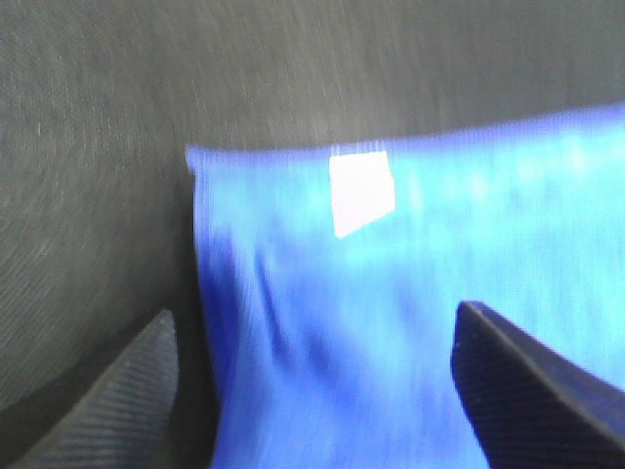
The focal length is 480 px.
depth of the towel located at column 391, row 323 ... 0.182 metres
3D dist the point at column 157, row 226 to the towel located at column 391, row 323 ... 0.094 metres
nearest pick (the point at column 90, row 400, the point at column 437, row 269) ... the point at column 90, row 400
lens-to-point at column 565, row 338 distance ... 0.196 metres
